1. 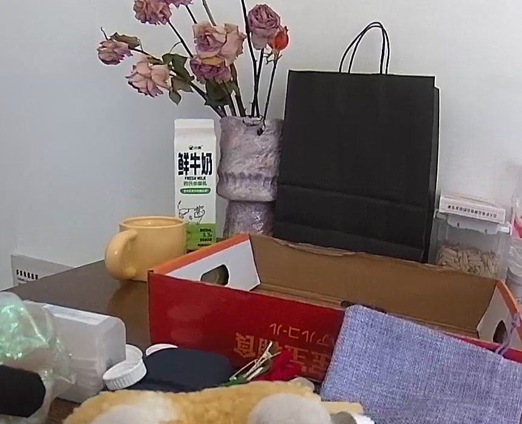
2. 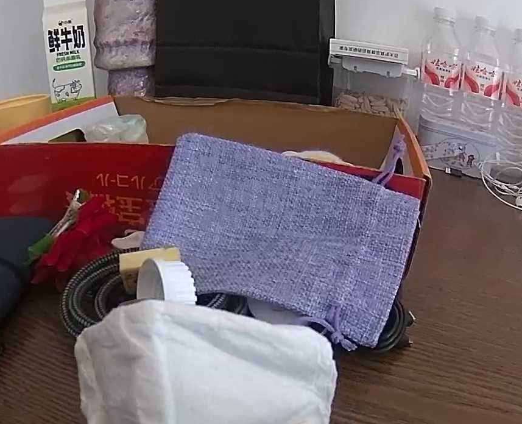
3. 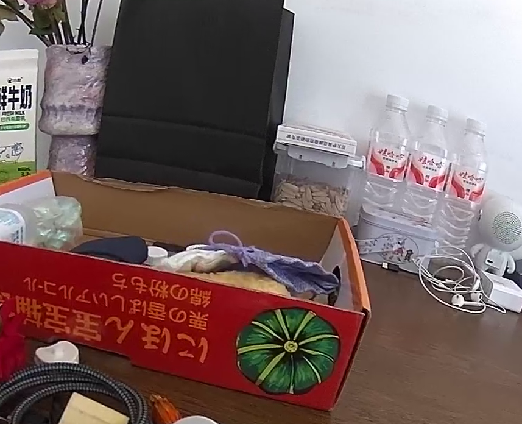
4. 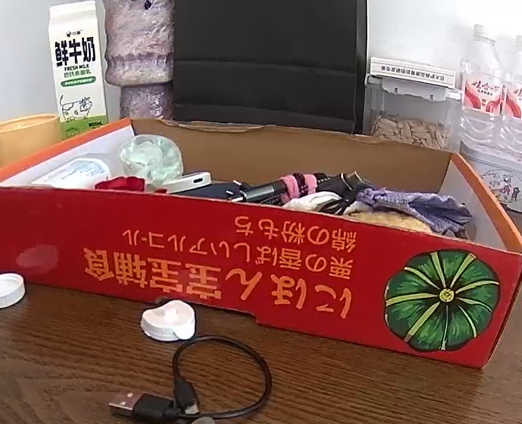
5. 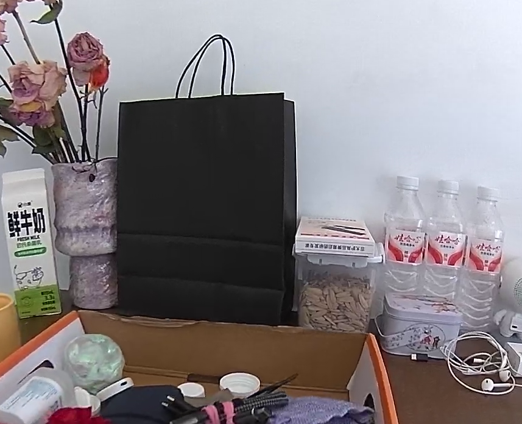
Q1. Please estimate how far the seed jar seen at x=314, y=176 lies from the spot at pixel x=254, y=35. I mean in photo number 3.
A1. 8.2 inches

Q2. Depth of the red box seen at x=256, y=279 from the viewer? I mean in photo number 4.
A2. 9.2 inches

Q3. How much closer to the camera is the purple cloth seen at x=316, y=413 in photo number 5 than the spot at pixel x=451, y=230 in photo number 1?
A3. 13.5 inches

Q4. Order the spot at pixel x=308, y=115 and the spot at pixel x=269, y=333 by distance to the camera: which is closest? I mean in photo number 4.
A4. The spot at pixel x=269, y=333

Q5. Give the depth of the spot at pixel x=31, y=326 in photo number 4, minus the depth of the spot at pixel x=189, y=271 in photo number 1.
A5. -8.5 inches

